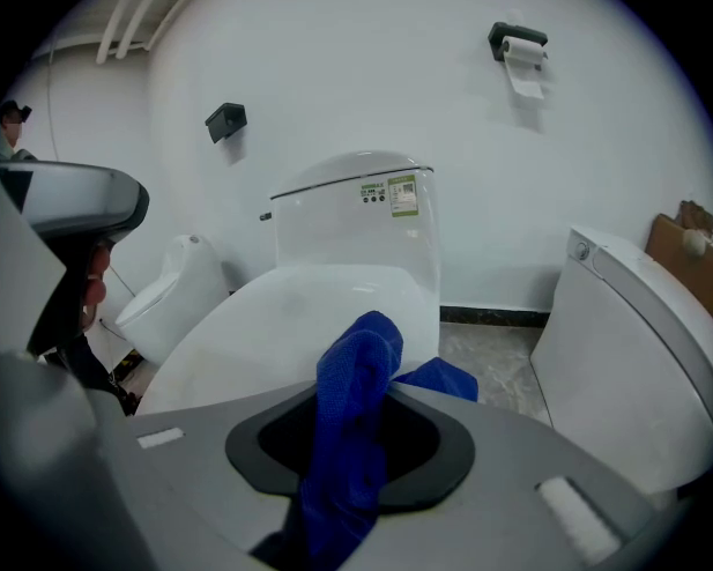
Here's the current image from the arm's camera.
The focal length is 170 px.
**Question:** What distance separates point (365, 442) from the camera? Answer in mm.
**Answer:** It's roughly 77 millimeters from the lens.

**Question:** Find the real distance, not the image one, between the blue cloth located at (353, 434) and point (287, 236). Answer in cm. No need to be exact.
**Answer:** Looks like 42 centimeters.

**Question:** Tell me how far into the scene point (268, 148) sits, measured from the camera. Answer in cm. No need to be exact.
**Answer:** The camera is 58 centimeters from point (268, 148).

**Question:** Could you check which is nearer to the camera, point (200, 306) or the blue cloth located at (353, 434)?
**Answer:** The blue cloth located at (353, 434).

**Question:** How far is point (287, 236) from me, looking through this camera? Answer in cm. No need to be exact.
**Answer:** The depth is 40 centimeters.

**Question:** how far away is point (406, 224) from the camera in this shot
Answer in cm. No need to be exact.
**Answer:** It's roughly 31 centimeters from the lens.

